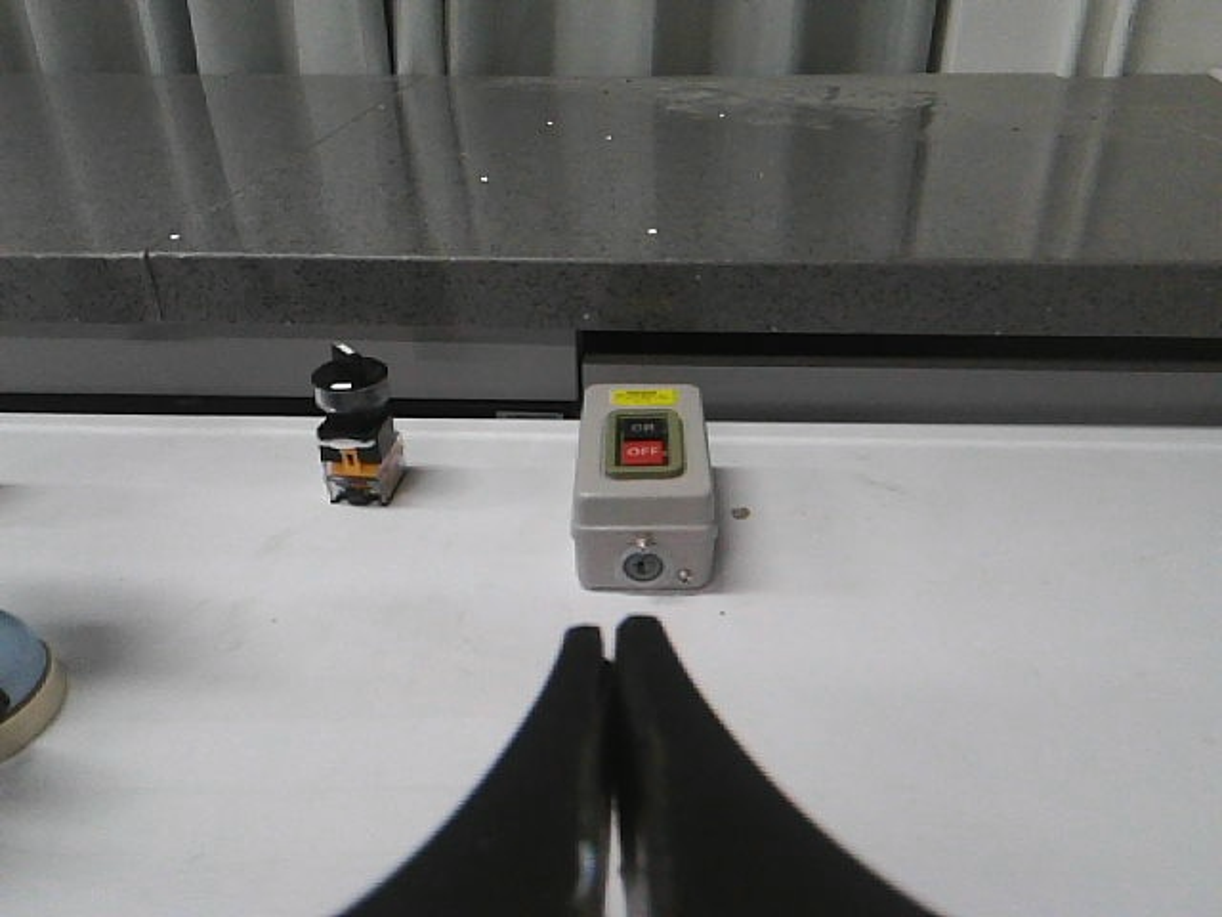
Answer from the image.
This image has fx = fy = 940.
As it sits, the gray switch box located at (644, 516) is 5.2 centimeters tall.
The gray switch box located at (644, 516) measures 5.5 centimeters across.
